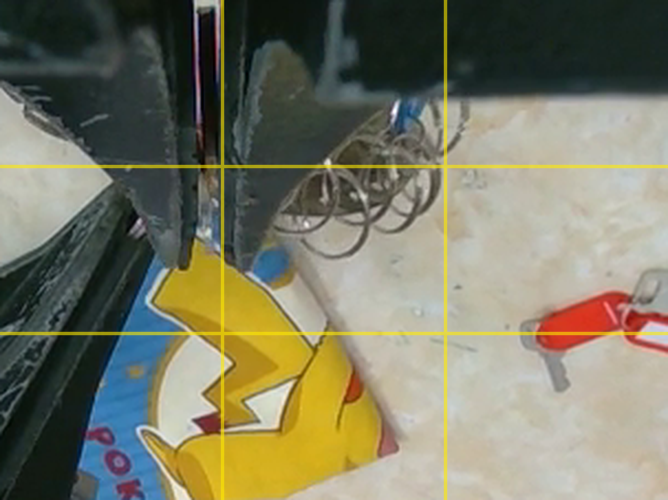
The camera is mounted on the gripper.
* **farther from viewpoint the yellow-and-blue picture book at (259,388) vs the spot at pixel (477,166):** The yellow-and-blue picture book at (259,388).
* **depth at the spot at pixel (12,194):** 44.8 centimetres.
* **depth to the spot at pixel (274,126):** 9.0 centimetres.
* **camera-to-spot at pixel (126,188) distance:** 10.8 centimetres.
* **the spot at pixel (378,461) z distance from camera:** 53.3 centimetres.
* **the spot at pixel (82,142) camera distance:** 9.3 centimetres.
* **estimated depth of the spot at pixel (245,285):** 43.1 centimetres.
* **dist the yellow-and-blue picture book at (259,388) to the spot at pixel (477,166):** 16.9 centimetres.
